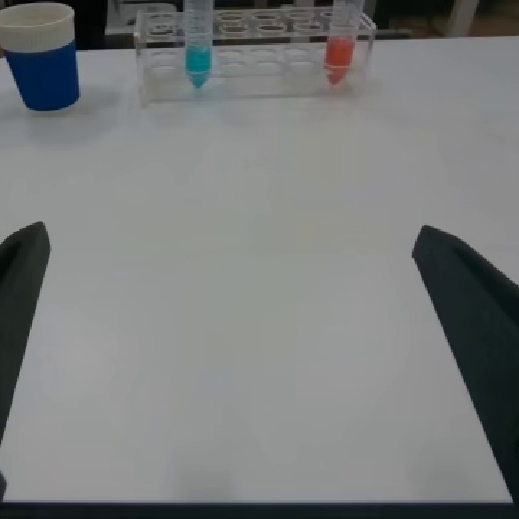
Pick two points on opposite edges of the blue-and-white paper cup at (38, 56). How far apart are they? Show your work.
True span ≈ 6.3 cm
Edges: (8, 59), (75, 53)
Apparent span = √((75 - 8)² + (59 - 53)²) = 67 px
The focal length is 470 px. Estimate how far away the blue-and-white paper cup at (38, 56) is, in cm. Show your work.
Distance from the camera = focal length · true span / apparent span = 470 · 6.3 / 67 = 44.2 cm
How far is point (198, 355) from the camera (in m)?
0.267
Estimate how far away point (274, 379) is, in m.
0.254
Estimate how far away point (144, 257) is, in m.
0.326
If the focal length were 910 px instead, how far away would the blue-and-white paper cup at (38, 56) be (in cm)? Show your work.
Distance from the camera = focal length · true span / apparent span = 910 · 6.3 / 67 = 85.6 cm
